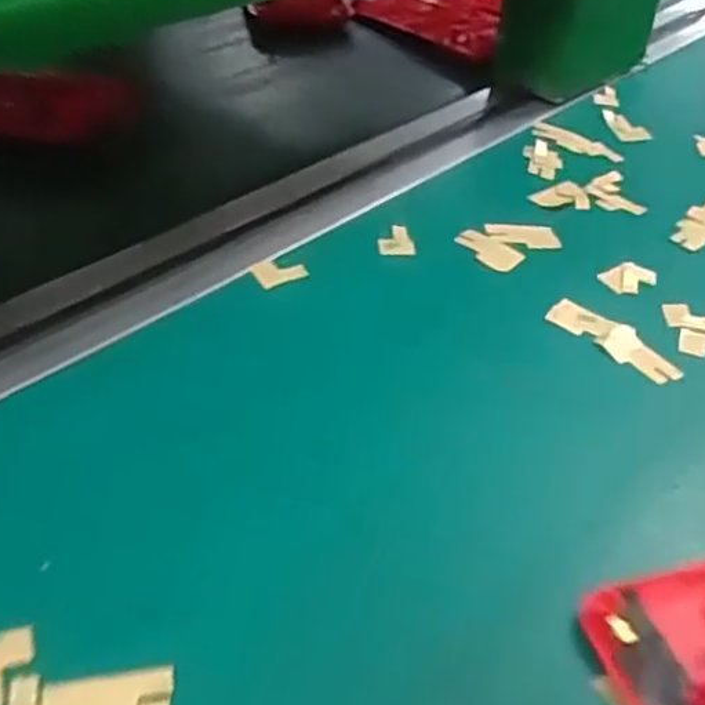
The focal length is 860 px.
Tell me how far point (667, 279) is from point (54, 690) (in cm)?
25.5

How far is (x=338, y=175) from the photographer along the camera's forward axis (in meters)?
0.361

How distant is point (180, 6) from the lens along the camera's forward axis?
231mm

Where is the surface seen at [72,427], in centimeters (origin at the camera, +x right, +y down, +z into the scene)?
(-8.1, 2.1, 24.5)

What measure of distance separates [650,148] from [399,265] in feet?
0.552

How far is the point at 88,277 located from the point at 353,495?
0.119 meters

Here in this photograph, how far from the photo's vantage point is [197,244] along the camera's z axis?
0.316 m

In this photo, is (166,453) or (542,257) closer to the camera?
(166,453)

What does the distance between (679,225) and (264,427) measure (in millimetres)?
202

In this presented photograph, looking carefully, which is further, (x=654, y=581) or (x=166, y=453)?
(x=166, y=453)

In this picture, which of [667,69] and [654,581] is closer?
[654,581]

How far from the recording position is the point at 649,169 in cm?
39.6

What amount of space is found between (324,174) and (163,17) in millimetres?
136

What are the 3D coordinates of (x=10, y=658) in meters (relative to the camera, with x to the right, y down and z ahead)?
(-0.076, 0.068, 0.188)

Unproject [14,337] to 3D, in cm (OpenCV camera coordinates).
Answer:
(-10.8, -0.5, 27.0)

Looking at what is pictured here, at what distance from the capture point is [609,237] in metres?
0.349

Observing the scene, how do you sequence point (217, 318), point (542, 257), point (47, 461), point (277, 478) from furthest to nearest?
point (542, 257) → point (217, 318) → point (277, 478) → point (47, 461)

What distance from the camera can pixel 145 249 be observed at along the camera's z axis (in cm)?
30.9

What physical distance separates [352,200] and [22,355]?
15.0 cm

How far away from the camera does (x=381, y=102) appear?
1.608 ft

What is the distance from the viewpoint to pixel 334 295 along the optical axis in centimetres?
30.9

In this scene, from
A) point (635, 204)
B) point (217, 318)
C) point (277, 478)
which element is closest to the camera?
point (277, 478)

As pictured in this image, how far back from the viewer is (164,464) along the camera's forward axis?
0.246 meters
